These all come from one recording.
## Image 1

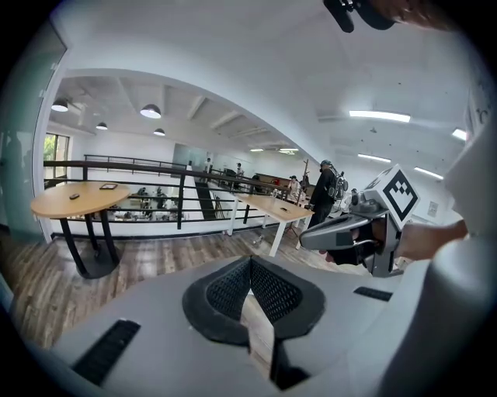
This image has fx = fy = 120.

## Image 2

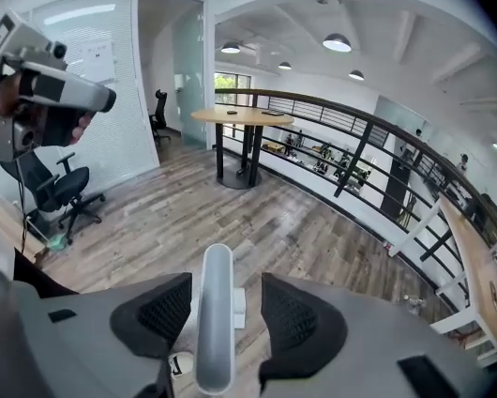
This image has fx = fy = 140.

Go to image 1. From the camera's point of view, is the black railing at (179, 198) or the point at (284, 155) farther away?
The point at (284, 155) is further.
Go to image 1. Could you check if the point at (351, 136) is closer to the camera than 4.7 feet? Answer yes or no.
no
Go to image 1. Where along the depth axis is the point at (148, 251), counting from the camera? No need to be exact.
I'd say 4 feet.
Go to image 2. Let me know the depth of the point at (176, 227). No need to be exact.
About 4 feet from the camera.
